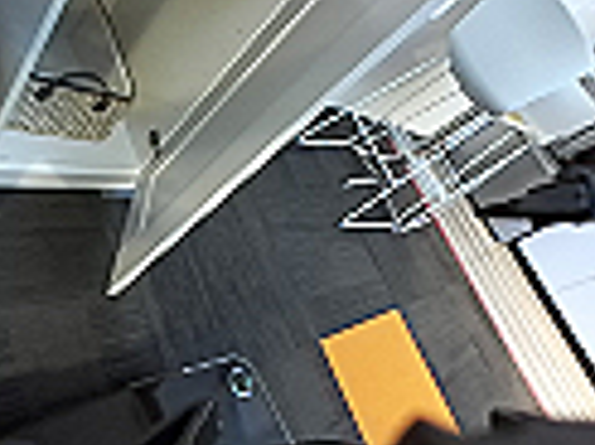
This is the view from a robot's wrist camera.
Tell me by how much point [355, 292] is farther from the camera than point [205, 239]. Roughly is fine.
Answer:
About 0.4 meters further away.
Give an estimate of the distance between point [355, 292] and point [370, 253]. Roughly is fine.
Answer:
They're about 0.3 meters apart.
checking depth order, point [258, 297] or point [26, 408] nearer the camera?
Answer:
Point [26, 408], I think.
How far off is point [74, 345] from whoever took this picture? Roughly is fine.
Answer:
Point [74, 345] sits about 0.9 meters away.
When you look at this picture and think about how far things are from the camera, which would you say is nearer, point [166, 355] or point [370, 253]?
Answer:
Closer: point [166, 355]
